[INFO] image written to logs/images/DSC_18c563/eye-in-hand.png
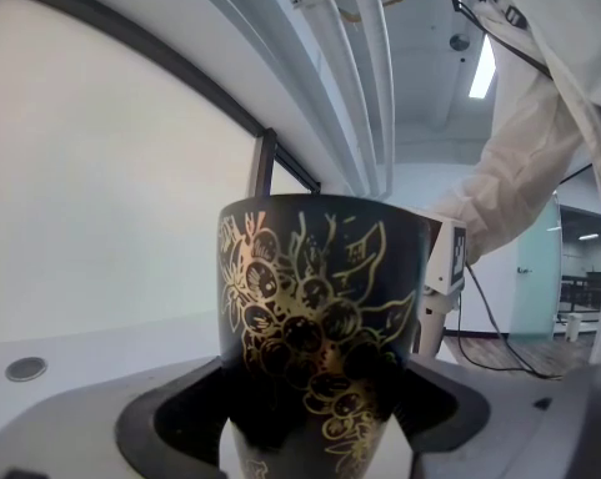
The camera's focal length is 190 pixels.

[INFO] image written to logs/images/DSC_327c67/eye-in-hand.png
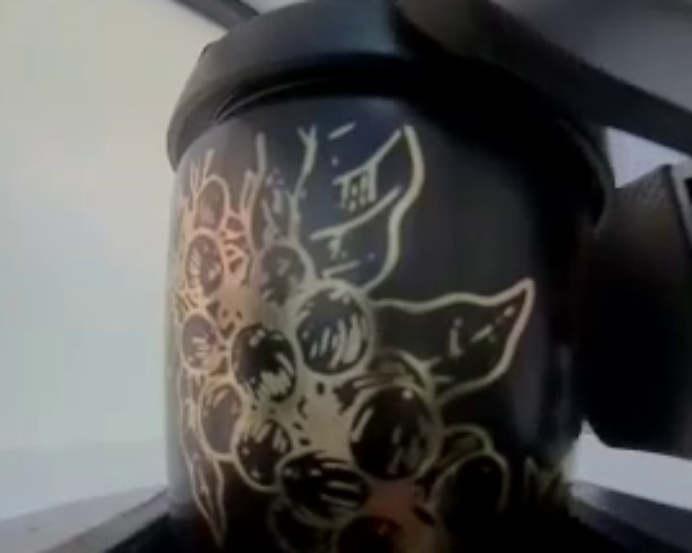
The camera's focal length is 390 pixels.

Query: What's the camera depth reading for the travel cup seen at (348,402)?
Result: 0.062 meters.
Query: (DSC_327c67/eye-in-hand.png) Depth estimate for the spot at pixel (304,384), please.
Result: 0.063 meters.
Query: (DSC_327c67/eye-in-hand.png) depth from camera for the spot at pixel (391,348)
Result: 0.062 meters.
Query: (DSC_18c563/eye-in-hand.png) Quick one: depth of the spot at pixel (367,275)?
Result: 0.068 meters.
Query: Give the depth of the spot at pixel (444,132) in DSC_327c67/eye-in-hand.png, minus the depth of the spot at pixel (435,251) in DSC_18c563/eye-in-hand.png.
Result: -0.068 meters.
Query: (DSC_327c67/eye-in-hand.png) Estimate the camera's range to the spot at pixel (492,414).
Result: 0.063 meters.
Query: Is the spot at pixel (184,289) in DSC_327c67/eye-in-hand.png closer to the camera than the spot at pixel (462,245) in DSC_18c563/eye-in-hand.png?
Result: Yes.
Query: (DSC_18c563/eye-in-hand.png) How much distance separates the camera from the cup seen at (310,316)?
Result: 0.067 meters.
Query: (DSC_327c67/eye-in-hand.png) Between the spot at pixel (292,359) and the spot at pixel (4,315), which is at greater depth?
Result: The spot at pixel (4,315).
